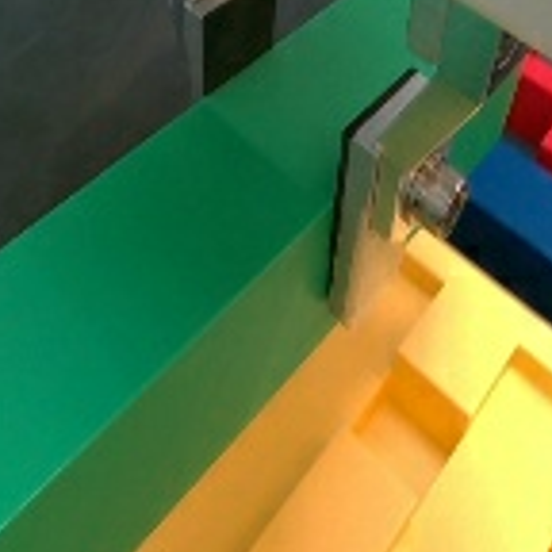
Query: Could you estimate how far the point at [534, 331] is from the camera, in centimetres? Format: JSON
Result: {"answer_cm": 23.6}
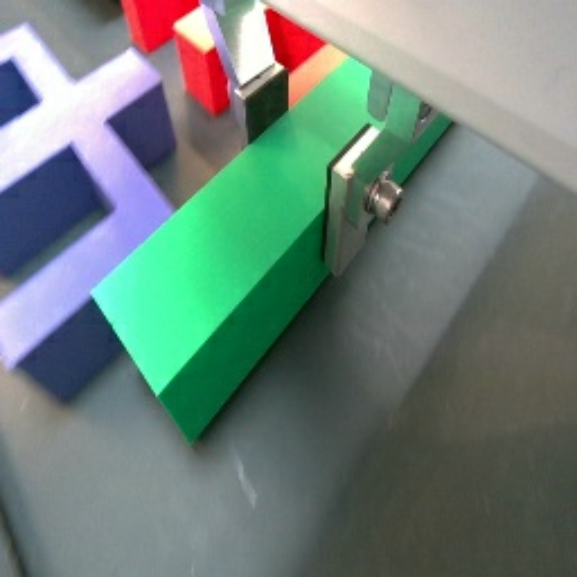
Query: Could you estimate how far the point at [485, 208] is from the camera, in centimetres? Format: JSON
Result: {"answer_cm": 17.2}
